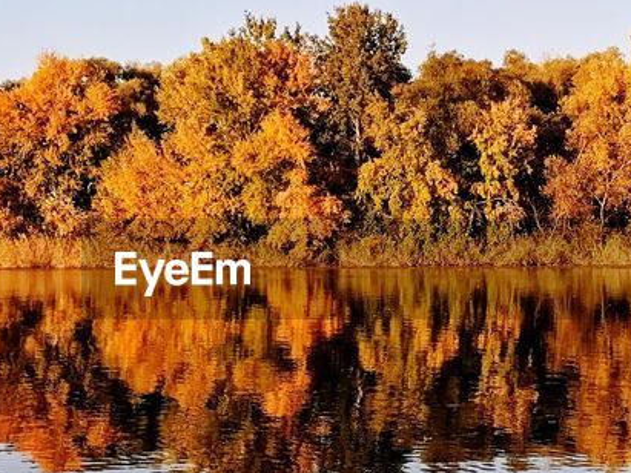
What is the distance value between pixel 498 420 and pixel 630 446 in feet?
11.5

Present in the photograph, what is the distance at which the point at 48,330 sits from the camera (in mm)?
44476

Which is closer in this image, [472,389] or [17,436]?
[17,436]

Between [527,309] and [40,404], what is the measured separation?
29.2 m

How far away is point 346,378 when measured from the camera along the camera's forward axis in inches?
1249

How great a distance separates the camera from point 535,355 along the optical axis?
36.3 metres

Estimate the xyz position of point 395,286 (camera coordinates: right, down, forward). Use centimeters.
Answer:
(431, 270, 6920)

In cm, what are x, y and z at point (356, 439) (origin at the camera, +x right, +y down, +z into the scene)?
(76, 371, 2345)

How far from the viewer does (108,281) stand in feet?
253

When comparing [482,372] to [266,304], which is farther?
[266,304]

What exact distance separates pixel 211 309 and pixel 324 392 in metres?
25.2

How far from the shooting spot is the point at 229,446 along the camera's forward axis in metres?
23.1

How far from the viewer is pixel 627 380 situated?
3091 centimetres

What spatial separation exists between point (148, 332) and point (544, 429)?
71.1 feet

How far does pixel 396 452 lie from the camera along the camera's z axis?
2243cm

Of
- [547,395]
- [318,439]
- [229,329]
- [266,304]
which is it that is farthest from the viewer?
[266,304]

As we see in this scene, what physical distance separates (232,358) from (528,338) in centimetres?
1039

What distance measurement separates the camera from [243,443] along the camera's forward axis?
23362 mm

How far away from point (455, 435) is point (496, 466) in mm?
2833

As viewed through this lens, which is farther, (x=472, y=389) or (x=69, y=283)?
(x=69, y=283)

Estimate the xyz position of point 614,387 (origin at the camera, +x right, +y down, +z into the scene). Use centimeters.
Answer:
(697, 352, 2967)

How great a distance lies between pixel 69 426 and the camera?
25.2 meters

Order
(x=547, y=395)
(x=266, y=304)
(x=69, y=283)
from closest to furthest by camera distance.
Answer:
(x=547, y=395) → (x=266, y=304) → (x=69, y=283)
